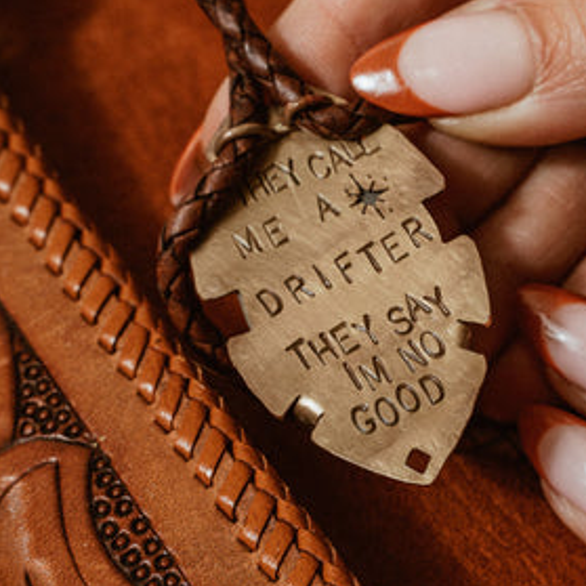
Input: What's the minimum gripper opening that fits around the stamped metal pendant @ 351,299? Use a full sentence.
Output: The span of the stamped metal pendant @ 351,299 from edge to edge is 35 mm.
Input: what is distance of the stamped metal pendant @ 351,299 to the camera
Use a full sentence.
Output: Measured from the camera, the stamped metal pendant @ 351,299 is 200 mm away.
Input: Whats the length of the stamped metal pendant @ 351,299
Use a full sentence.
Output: Taking its longest dimension, the stamped metal pendant @ 351,299 measures about 50 mm.
